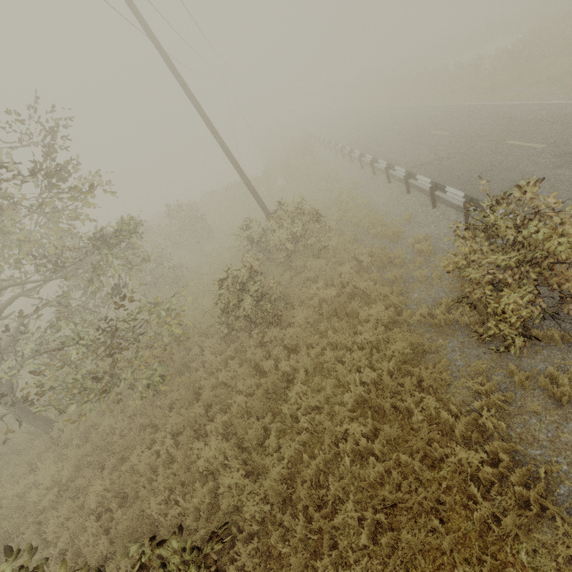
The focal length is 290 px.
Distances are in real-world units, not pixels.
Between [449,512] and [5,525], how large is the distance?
34.2 ft

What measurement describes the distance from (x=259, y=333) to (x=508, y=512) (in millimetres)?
6400

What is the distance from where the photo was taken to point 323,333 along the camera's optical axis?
332 inches

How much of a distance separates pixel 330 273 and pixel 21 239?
8.15 m

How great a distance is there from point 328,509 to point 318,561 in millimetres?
718

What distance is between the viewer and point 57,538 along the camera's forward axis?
21.8 ft

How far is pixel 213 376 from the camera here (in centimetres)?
881

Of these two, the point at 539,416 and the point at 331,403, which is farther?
the point at 331,403

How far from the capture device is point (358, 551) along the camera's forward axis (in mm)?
4285

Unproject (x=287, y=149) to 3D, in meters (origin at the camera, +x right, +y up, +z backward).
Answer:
(0.14, 14.50, -30.42)

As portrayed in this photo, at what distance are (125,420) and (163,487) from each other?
271cm

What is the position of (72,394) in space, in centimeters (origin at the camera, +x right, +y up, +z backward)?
(-528, -269, -708)

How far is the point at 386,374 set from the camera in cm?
633

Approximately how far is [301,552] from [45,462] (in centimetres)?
828

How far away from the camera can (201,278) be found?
1479cm

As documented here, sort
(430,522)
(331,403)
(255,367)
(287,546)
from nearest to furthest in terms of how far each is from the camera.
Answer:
1. (430,522)
2. (287,546)
3. (331,403)
4. (255,367)

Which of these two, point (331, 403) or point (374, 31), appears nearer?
point (331, 403)

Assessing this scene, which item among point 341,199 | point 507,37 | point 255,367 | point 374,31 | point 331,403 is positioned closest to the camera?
point 331,403

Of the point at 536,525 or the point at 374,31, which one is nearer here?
the point at 536,525

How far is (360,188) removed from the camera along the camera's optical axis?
50.3 ft

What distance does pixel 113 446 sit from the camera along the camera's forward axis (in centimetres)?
814

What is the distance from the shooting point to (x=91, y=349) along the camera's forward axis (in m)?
7.82

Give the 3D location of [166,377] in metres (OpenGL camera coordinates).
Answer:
(-3.01, -2.31, -7.20)
